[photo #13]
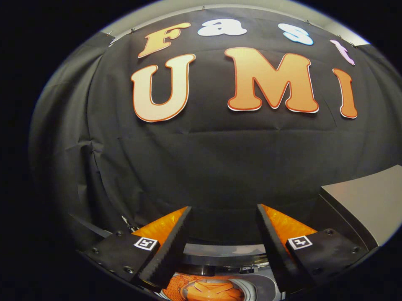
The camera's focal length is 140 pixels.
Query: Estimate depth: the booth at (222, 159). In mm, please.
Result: 439 millimeters
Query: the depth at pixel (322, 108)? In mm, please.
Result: 321 millimeters
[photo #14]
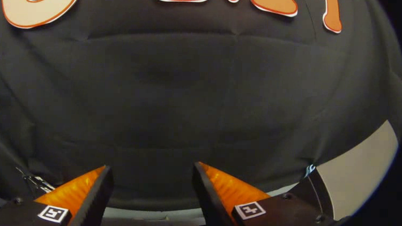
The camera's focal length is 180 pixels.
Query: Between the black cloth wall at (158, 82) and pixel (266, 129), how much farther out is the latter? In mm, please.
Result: 175 millimeters
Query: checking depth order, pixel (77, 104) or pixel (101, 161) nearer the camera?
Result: pixel (77, 104)
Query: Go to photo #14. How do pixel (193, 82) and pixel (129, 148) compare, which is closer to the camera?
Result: pixel (193, 82)
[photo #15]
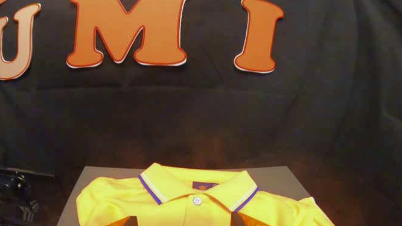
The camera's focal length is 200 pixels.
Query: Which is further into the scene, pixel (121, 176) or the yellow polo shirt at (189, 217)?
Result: pixel (121, 176)
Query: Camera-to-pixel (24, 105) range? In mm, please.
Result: 536 millimeters
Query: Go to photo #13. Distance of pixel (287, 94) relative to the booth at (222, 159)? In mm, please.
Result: 333 millimeters
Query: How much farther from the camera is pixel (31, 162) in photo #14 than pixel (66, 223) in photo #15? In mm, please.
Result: 270 millimeters
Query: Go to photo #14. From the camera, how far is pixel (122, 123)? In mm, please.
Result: 452 millimeters
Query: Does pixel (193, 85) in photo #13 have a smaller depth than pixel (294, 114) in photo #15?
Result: yes
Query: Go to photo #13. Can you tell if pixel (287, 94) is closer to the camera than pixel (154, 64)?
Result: yes
